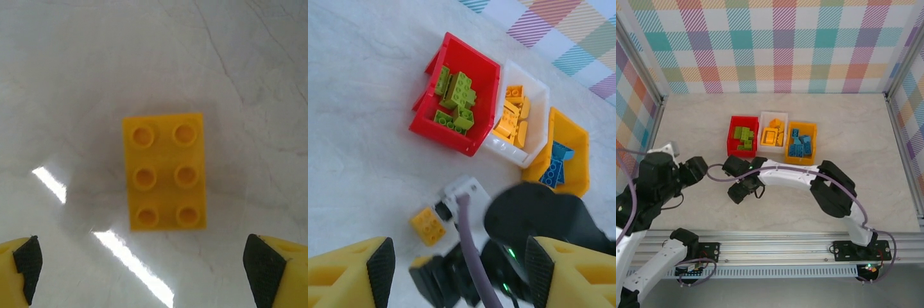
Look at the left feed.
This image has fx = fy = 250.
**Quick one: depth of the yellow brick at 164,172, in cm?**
10.1 cm

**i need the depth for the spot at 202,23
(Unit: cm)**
11.2 cm

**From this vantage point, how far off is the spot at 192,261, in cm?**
12.7 cm

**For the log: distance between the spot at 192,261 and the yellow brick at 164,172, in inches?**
2.2 in

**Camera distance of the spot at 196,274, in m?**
0.127 m

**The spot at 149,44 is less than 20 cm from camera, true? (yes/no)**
yes

